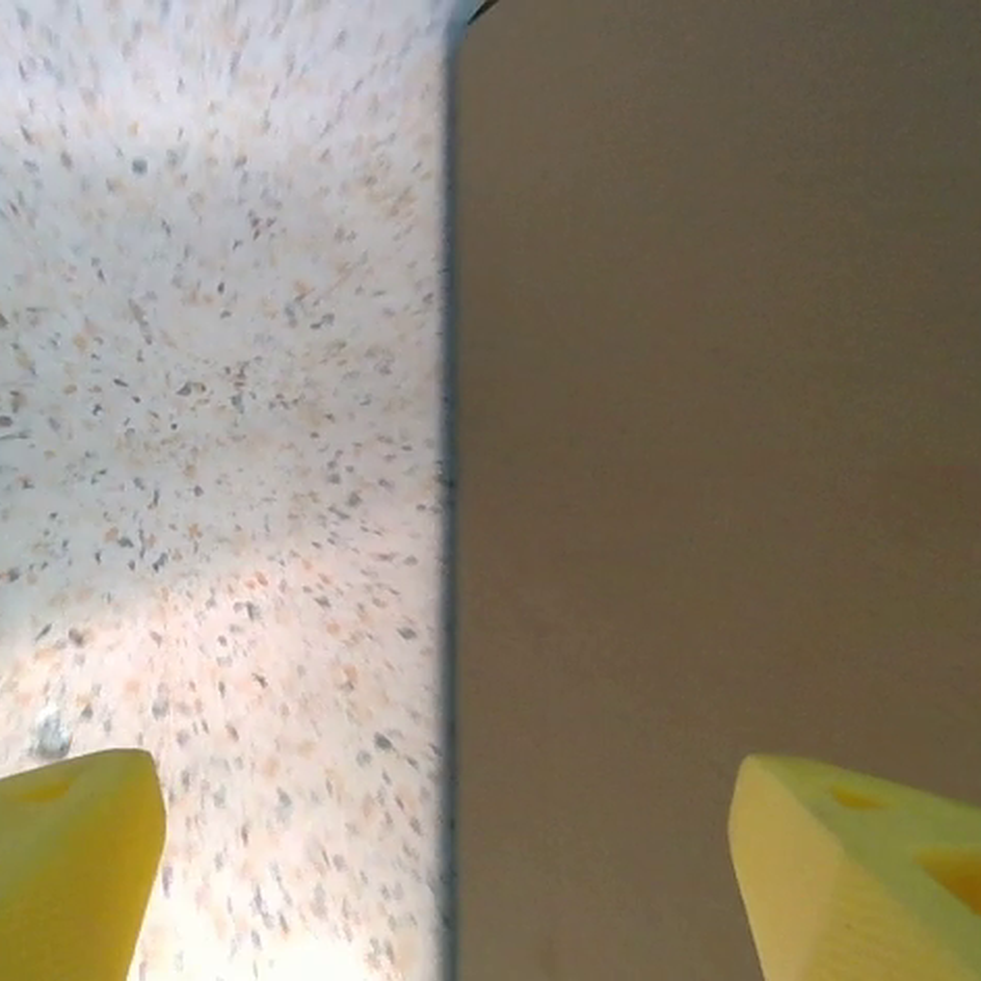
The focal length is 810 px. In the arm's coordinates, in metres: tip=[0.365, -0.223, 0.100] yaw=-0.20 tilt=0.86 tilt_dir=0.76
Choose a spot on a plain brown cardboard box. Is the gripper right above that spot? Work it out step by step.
Plain brown cardboard box: at (778, 244)
Where the gripper would land: (205, 732)
Error right in the picture ≈ 0.066 m
Error up in the picture ≈ 0.087 m
Picture right, in the arm's axes = (cos(yaw), sin(yaw)) = (cos(-0.20), sin(-0.20)) = (0.980, -0.199)
Picture up, in the arm's axes = (-sin(yaw), cos(yaw)) = (0.199, 0.980)
Move = error right × picture right + error up × picture up = 0.066 × (0.980, -0.199) + 0.087 × (0.199, 0.980) = (0.082, 0.072) m
Target = tip + move = (0.365, -0.223) + (0.082, 0.072) = (0.447, -0.151) m
Length of the move = √(0.082² + 0.072²) = 0.109 m
Lined up (within 0.02 m)? 0.109 ≥ 0.02, so no
